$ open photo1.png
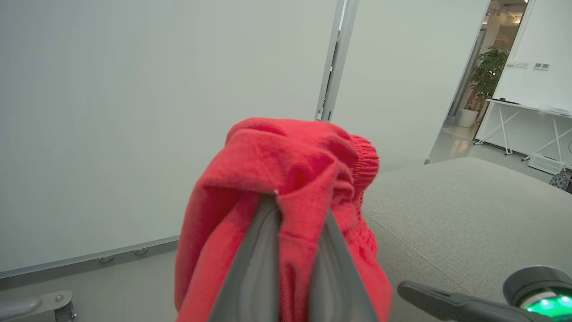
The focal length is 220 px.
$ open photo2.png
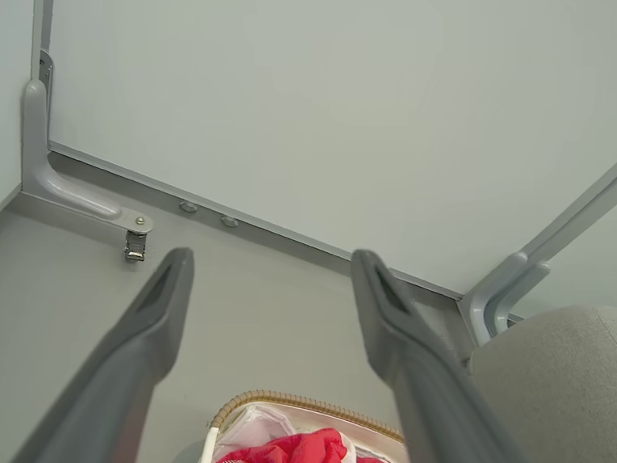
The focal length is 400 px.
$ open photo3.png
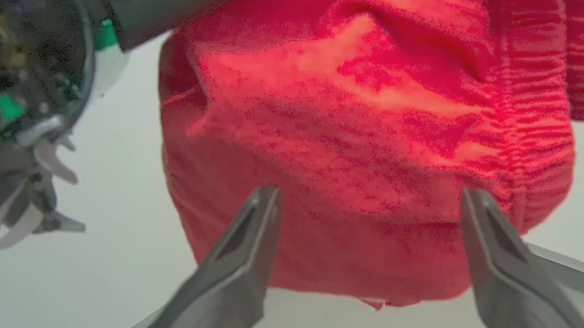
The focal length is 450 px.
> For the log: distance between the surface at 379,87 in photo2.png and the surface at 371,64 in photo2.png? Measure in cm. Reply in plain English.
Straight line: 4.1 cm.
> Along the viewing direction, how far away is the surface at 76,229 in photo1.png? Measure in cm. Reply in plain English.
The camera is 59.9 cm from the surface at 76,229 in photo1.png.
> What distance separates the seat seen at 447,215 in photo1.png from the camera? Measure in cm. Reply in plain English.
53.2 cm or so.
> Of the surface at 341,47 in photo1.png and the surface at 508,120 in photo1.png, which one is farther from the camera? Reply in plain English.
The surface at 508,120 in photo1.png is further.
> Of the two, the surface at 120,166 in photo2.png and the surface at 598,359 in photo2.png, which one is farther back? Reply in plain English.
The surface at 120,166 in photo2.png is further away.
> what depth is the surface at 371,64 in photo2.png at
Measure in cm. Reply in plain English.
Looks like 68.6 cm.
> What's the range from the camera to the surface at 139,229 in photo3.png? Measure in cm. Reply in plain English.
I'd say 67.7 cm.
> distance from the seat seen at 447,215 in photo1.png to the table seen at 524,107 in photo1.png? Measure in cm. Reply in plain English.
roughly 302.2 cm
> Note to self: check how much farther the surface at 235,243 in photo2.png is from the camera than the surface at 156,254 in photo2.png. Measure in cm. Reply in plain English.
Around 14.2 cm, I think.
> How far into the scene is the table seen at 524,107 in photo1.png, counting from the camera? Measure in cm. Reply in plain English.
It's roughly 230.6 cm from the lens.
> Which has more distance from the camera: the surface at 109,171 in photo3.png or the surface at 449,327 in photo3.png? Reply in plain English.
The surface at 449,327 in photo3.png.
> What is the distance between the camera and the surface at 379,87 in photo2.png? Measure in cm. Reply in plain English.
Looks like 70.8 cm.
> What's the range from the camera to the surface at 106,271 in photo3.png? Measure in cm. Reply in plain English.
65.2 cm from the camera.
